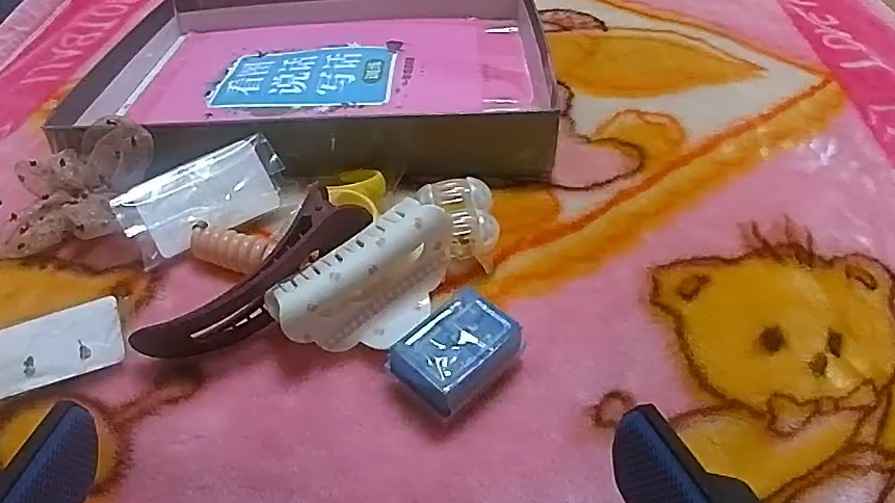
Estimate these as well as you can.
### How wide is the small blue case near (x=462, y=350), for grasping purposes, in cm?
approx. 4.4cm

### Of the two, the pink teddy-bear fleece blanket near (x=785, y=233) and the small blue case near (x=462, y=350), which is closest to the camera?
the small blue case

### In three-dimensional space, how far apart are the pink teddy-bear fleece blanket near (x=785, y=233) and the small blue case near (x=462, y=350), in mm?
approx. 193mm

